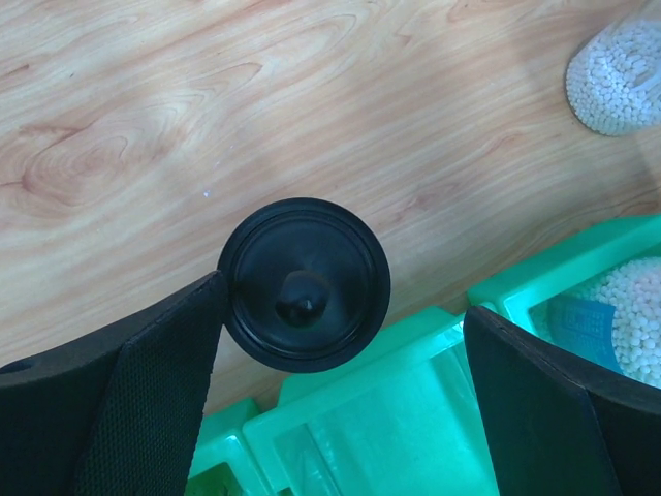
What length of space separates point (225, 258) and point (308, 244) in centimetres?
2.9

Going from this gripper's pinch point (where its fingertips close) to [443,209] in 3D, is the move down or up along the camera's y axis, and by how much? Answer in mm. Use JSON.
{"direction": "up", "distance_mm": 43}

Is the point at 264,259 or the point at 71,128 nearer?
the point at 264,259

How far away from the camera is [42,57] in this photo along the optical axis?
0.255 m

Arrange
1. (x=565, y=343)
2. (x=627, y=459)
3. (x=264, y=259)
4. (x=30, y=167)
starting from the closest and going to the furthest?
(x=627, y=459), (x=264, y=259), (x=565, y=343), (x=30, y=167)

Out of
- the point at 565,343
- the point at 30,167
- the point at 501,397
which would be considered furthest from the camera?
the point at 30,167

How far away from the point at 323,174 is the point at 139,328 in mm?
179

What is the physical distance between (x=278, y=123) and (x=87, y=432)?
0.714 ft

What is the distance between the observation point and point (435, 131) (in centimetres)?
26.5

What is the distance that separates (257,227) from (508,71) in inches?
7.91

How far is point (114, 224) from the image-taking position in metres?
0.259

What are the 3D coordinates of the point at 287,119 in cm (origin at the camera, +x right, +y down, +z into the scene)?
(-2.5, -7.5, 26.2)

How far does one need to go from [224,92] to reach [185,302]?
0.574 ft

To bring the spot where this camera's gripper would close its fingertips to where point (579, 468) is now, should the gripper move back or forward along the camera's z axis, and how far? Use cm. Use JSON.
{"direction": "back", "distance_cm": 7.0}

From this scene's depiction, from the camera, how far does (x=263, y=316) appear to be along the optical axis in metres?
0.151

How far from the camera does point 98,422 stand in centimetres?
7.2

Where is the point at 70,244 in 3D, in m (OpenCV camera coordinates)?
(-0.149, -0.002, 0.258)

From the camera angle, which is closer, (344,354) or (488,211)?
(344,354)

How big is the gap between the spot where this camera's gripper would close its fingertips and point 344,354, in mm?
19

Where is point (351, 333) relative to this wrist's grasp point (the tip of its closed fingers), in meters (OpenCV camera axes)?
(0.003, 0.010, 0.007)

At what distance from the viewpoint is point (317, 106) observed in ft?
0.860

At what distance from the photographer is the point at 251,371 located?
0.867ft

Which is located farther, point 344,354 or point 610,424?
point 344,354

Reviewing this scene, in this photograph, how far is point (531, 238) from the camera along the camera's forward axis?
0.269m

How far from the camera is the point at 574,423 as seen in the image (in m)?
0.080

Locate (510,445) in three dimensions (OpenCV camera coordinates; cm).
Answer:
(4.5, 4.9, 10.9)

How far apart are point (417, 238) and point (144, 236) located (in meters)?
0.160
